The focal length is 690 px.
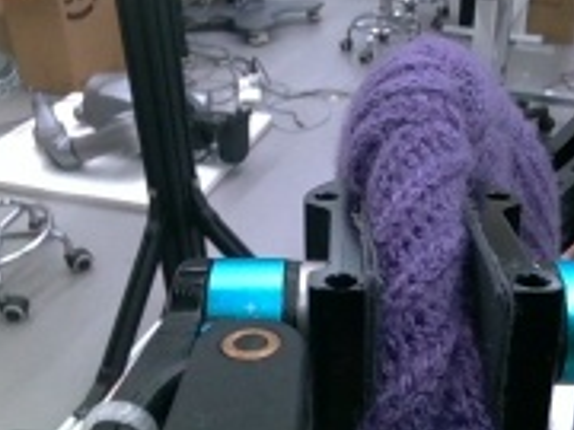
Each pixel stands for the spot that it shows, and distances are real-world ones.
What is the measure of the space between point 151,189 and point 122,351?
334mm

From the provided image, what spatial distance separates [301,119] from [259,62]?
69.5cm

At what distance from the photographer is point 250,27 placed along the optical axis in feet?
11.40

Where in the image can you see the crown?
(432,301)

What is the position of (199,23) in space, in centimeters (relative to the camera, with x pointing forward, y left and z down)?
(365.4, 45.5, -100.8)

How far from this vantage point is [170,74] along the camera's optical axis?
52.61 inches

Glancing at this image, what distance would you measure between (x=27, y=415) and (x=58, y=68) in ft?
5.68

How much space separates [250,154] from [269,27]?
4.669ft

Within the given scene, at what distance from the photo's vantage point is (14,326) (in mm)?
1656

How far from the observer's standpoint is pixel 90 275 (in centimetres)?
181.0

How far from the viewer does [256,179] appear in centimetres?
221.7

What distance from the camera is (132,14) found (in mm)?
1273

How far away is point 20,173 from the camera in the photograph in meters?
2.24

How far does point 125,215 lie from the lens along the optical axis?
205.5 cm

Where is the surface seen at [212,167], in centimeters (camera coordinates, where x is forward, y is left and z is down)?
(226.6, 23.9, -15.6)
